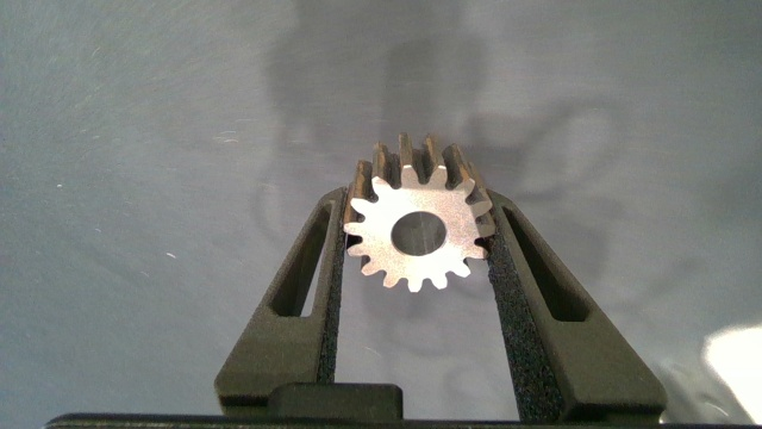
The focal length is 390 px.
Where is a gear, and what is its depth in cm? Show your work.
Pixel: (417, 216)
Opposite edges: (407, 281), (435, 148)
Size in the image = sqrt((435 - 407)**2 + (281 - 148)**2) = 136 px
Actual size ~ 4.1 cm
Depth = focal length * actual size / size in the image = 390 * 4.1 / 136 = 11.8 cm
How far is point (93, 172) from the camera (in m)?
0.160
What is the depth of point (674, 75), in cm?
15.1
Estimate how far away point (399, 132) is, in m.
0.157
